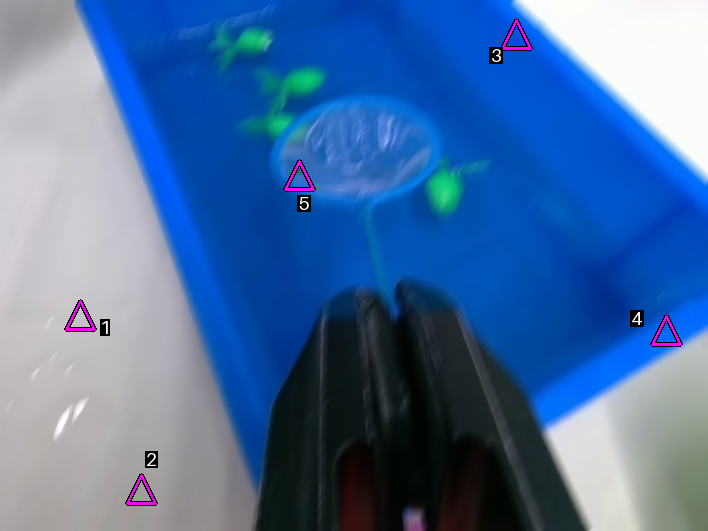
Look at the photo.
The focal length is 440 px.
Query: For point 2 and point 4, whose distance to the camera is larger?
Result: point 2
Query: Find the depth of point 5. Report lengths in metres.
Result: 0.190 meters
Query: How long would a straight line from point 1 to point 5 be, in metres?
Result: 0.142 meters
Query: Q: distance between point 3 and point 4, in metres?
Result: 0.153 meters
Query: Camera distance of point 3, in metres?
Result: 0.212 meters
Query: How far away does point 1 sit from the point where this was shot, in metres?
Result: 0.226 meters
